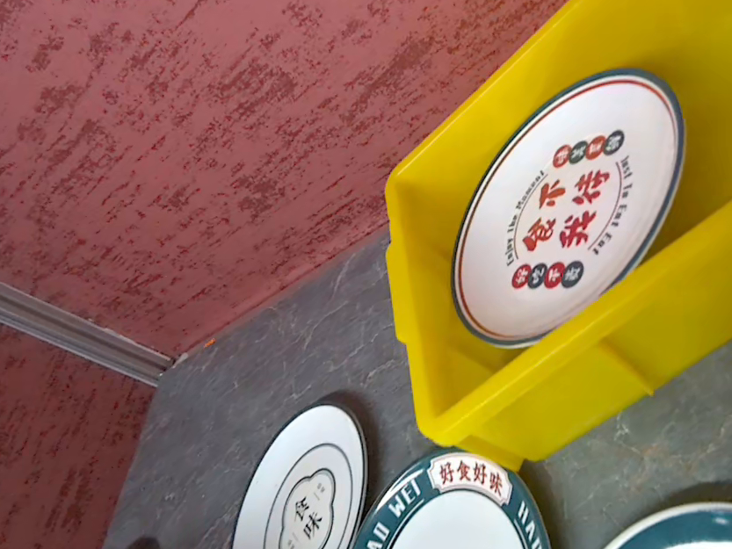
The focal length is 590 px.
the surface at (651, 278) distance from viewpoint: 26.0 cm
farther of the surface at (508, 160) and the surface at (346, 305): The surface at (346, 305)
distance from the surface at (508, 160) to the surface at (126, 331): 71.7 cm
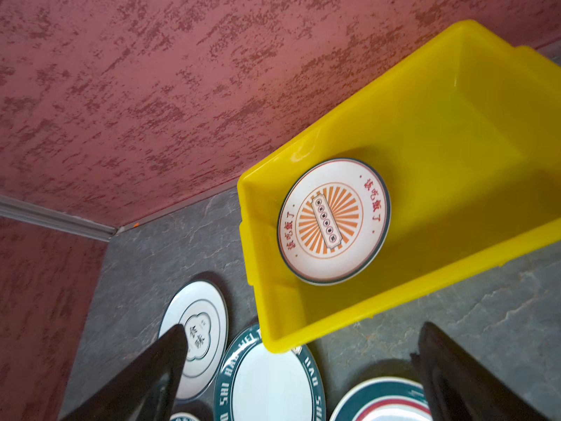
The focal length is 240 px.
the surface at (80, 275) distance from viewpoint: 74.0 cm
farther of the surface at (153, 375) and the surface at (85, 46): The surface at (85, 46)
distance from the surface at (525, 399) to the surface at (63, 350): 93.9 cm
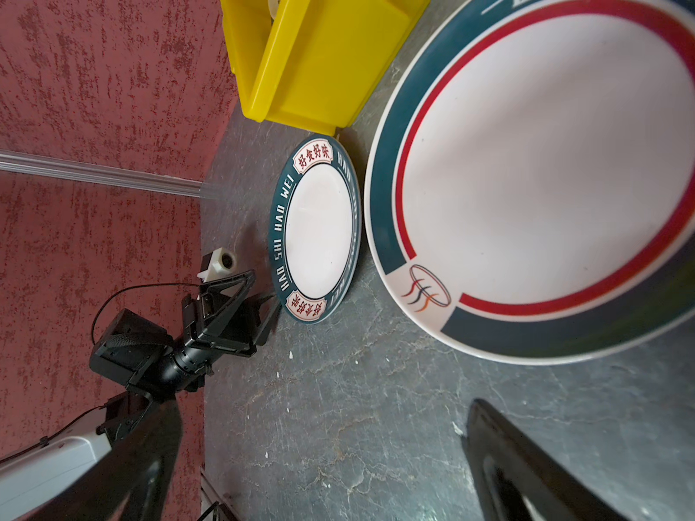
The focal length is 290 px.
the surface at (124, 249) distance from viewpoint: 73.0 cm
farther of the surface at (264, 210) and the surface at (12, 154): The surface at (12, 154)
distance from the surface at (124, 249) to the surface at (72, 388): 32.4 cm
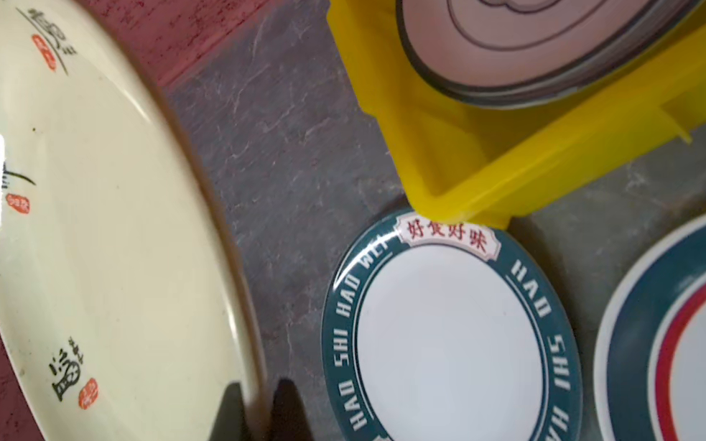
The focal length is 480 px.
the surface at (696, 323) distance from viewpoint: 27.6 cm
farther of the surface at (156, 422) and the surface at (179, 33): The surface at (179, 33)
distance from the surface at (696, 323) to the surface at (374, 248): 18.5 cm
